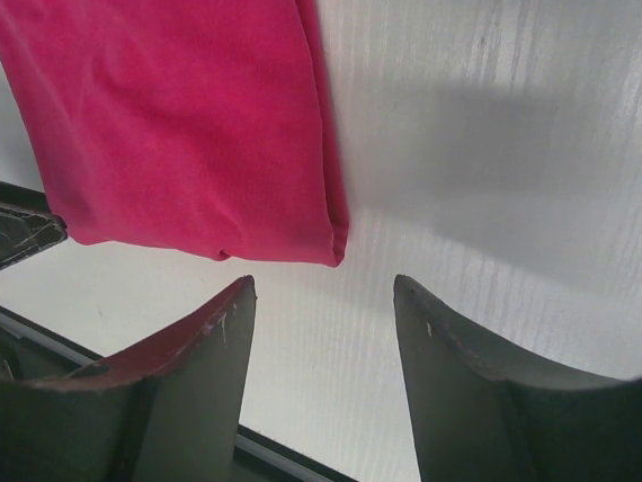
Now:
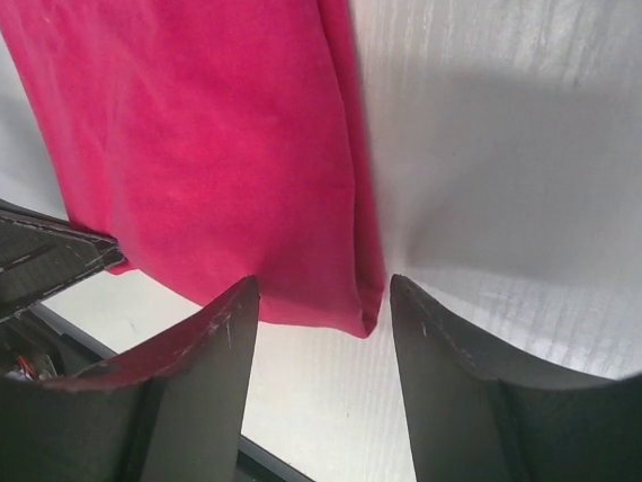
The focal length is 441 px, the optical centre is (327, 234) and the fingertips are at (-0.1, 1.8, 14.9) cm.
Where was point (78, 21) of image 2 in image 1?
out of view
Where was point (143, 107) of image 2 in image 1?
[130, 65]
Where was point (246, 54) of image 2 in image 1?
[226, 11]
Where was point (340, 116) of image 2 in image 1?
[308, 63]
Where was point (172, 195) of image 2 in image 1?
[152, 146]
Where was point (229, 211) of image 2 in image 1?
[207, 156]
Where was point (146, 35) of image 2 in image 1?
out of view
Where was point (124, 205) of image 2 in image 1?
[103, 161]
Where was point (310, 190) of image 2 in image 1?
[282, 133]
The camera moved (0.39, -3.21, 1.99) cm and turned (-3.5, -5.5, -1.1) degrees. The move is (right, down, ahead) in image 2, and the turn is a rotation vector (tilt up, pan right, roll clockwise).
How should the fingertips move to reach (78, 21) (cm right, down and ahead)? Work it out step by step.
In image 1: out of view, so can't triangulate
Estimated depth ~ 16.4 cm
Right of the camera ~ -9.4 cm
Down from the camera ~ -8.0 cm
Offset = (right, down, depth) - fingertips = (-9.4, -8.0, 16.4) - (-0.1, 1.8, 14.9) = (-9.3, -9.8, 1.5) cm
Between the fingers? no
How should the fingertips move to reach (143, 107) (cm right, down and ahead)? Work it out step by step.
In image 1: (130, 65)
Lens distortion: small
With the camera's turn undone = (130, 65) rotated by (3.5, 5.5, 1.1) degrees = (178, 37)
Shift in y = 37 - 107 = -70 px
Pixels from centre = 37 - 234 = -197 px
Depth = (focal length * move down - pixels from centre * move ahead) / shift = (441 * (-3.21) - (-197) * 1.99) / (-70) = (-1415.61 - (-392.03)) / (-70) = -1023.58 / (-70) = 14.6 cm
Right of the camera = (x - centre x) * depth / focal length = (143 - 327) * 14.6 / 441 = -6.1 cm
Down from the camera = (y - centre y) * depth / focal length = (107 - 234) * 14.6 / 441 = -4.2 cm
Offset = (right, down, depth) - fingertips = (-6.1, -4.2, 14.6) - (-0.1, 1.8, 14.9) = (-6.0, -6.0, -0.3) cm
Between the fingers? no
